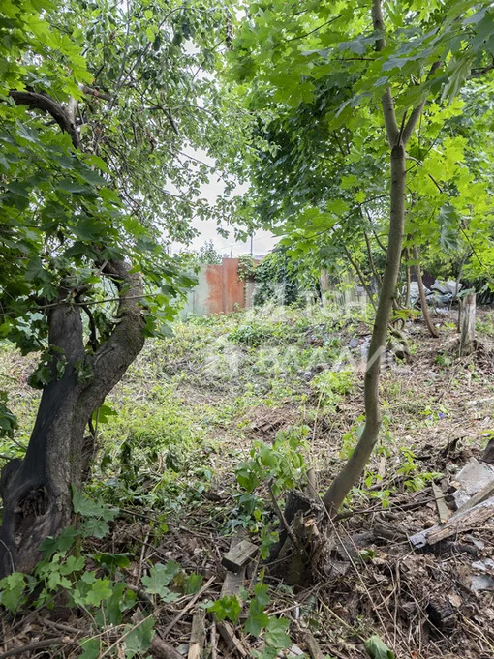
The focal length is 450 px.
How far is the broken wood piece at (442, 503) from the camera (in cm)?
215.3
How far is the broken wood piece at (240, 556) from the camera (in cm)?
179.1
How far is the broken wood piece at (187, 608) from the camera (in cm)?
156.7
